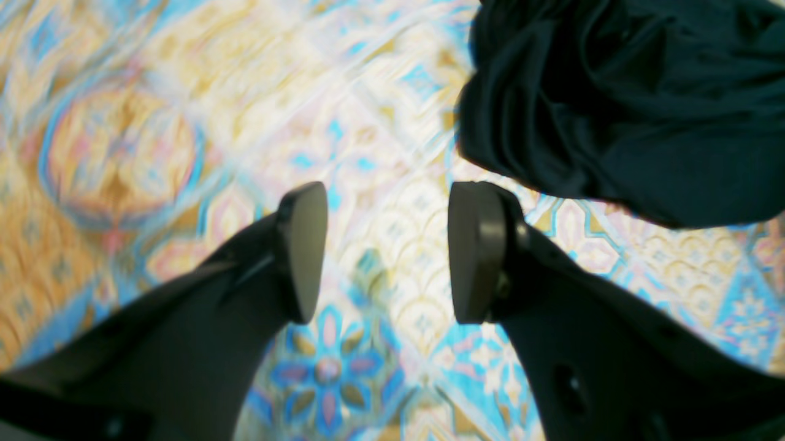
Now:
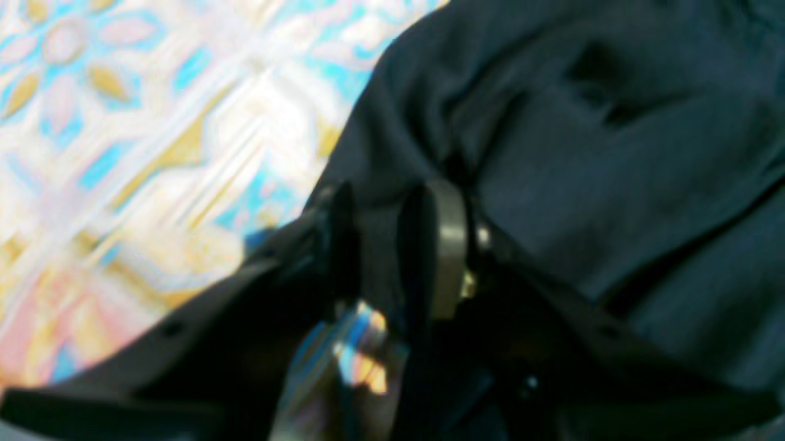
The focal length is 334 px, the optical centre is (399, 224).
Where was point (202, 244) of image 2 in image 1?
[397, 92]
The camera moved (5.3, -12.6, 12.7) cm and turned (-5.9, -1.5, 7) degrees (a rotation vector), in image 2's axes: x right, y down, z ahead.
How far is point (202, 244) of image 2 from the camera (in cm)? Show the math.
In image 1: (397, 92)
Lens distortion: small
Without the rotation = (397, 92) rotated by (5.9, 1.5, -7) degrees = (387, 51)
Shift in y = 51 - 244 = -193 px
Pixels from centre = 51 - 224 = -173 px
Depth = (focal length * move down - pixels from centre * move ahead) / shift = (334 * (-12.6) - (-173) * 12.7) / (-193) = (-4208.4 - (-2197.1)) / (-193) = -2011.3 / (-193) = 10.4 cm
